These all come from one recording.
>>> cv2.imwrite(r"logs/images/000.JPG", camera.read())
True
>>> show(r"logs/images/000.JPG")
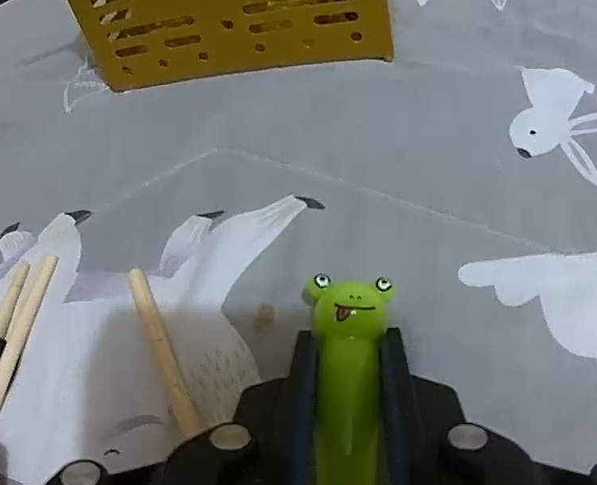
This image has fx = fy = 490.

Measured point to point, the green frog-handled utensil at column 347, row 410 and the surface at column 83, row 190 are one hundred fifty-four millimetres apart.
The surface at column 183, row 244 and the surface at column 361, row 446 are ninety-six millimetres apart.
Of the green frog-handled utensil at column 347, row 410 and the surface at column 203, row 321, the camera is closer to the green frog-handled utensil at column 347, row 410.
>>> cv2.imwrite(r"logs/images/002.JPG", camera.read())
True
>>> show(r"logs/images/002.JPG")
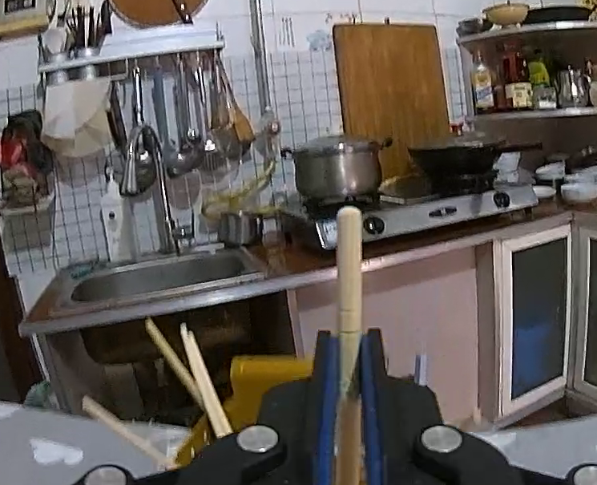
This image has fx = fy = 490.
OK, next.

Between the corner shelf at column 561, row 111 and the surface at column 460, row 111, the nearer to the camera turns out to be the corner shelf at column 561, row 111.
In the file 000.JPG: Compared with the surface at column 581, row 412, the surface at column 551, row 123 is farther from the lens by fifty-seven millimetres.
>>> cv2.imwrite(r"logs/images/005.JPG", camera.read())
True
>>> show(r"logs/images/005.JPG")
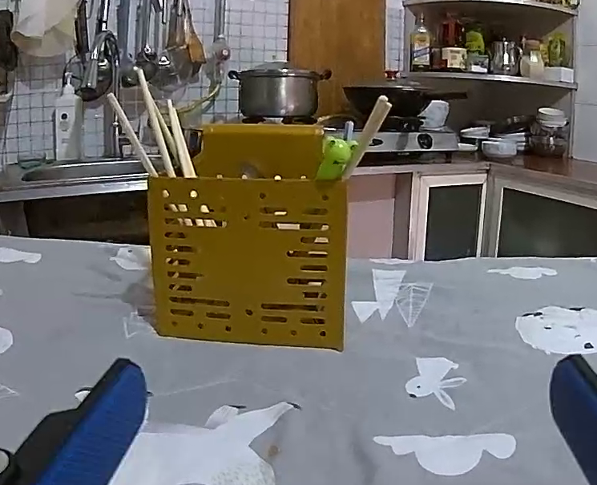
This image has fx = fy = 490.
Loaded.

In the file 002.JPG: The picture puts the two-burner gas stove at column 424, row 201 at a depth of one thousand three hundred eighteen millimetres.
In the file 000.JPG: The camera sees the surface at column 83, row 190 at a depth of two hundred three millimetres.
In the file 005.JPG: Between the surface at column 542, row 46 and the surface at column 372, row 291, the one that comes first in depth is the surface at column 372, row 291.
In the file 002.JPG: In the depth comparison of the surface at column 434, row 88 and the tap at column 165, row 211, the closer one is the tap at column 165, row 211.
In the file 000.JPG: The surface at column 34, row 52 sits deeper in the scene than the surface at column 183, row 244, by one hundred thirty-seven millimetres.
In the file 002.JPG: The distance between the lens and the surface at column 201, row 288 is one thousand seventy-eight millimetres.
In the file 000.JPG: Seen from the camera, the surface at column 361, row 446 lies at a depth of one hundred seven millimetres.
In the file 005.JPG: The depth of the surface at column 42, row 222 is one thousand one hundred twenty-eight millimetres.
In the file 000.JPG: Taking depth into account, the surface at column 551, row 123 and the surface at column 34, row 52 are three hundred thirty-nine millimetres apart.
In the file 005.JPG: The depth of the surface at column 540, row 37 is one thousand eight hundred thirteen millimetres.
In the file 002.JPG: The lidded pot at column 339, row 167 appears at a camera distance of one thousand three hundred eleven millimetres.
